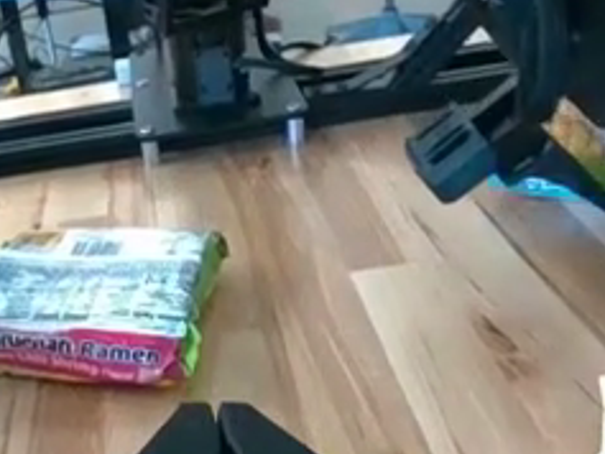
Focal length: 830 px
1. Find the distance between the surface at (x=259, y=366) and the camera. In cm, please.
roughly 38.8 centimetres
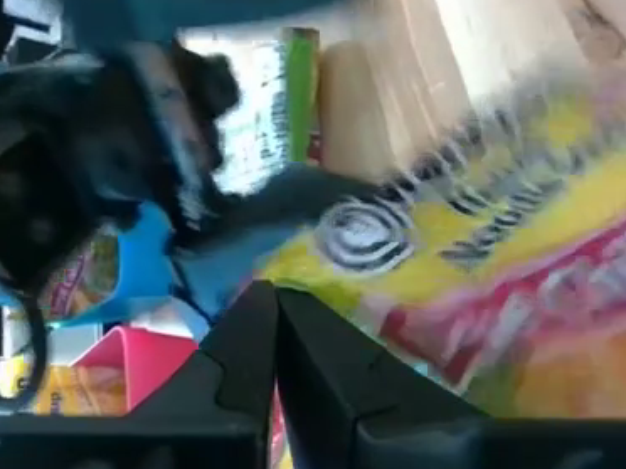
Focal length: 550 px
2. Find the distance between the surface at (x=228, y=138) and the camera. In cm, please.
roughly 32.6 centimetres
